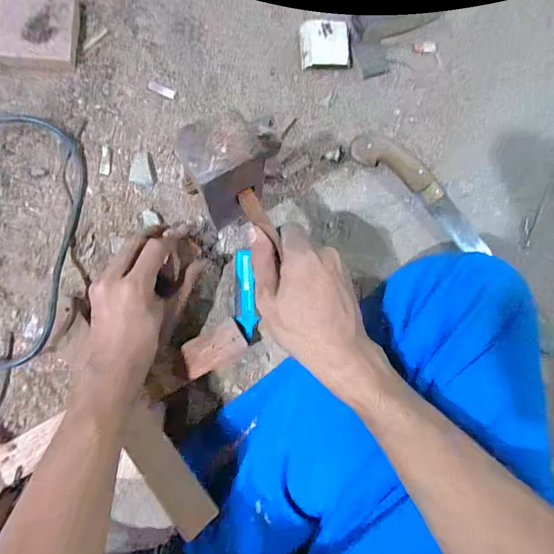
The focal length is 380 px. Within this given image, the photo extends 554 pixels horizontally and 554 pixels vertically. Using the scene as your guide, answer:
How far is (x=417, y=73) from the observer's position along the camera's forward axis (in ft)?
1.545

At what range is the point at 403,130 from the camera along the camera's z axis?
46.2cm

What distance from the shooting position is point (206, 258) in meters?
0.421

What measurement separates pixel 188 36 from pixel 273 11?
0.106 m

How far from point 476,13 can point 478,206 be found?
0.836 ft

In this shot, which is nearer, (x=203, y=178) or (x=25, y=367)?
(x=203, y=178)

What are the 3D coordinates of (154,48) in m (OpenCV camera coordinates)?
(-0.141, -0.263, 0.436)

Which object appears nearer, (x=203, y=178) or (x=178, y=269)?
(x=203, y=178)

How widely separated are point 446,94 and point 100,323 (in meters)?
0.477

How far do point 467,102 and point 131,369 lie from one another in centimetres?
49.8

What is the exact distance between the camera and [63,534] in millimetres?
248

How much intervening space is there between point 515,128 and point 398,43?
184 mm

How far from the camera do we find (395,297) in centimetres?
35.0

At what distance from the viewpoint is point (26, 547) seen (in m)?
0.237

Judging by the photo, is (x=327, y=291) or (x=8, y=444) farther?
(x=8, y=444)

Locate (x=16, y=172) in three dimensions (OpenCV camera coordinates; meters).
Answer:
(-0.283, -0.113, 0.411)

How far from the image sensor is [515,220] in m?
0.468

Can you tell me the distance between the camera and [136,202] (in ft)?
1.376

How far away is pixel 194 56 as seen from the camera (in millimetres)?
443

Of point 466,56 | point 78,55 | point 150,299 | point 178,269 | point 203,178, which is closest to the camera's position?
point 203,178

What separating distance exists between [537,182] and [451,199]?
0.396 feet

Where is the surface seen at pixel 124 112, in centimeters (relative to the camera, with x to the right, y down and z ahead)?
(-17.2, -18.4, 42.5)

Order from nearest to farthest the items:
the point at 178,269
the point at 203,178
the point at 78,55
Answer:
the point at 203,178 → the point at 178,269 → the point at 78,55
